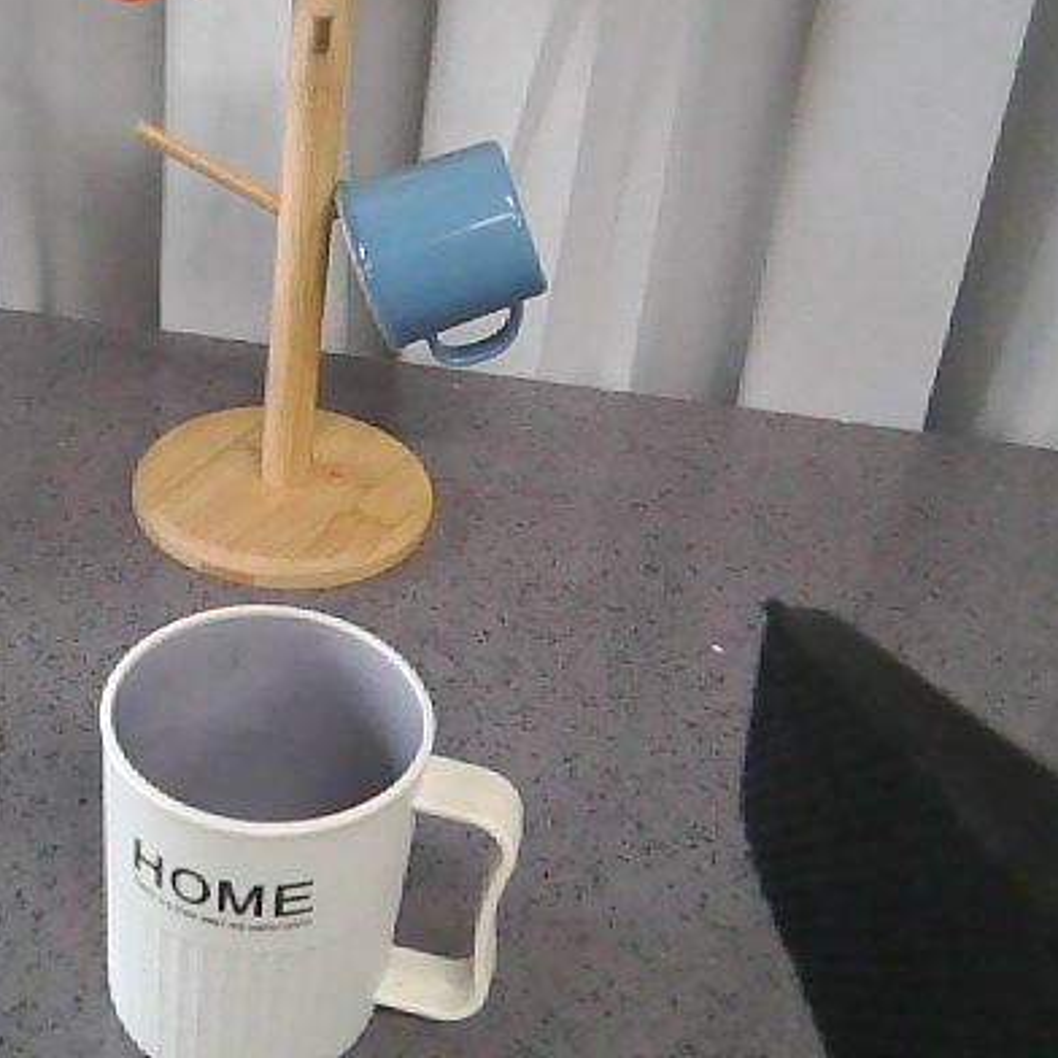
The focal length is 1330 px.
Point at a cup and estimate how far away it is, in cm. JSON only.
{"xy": [276, 773], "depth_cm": 39.3}
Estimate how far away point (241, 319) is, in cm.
73.3
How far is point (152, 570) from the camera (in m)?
0.543
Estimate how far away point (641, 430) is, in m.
0.683
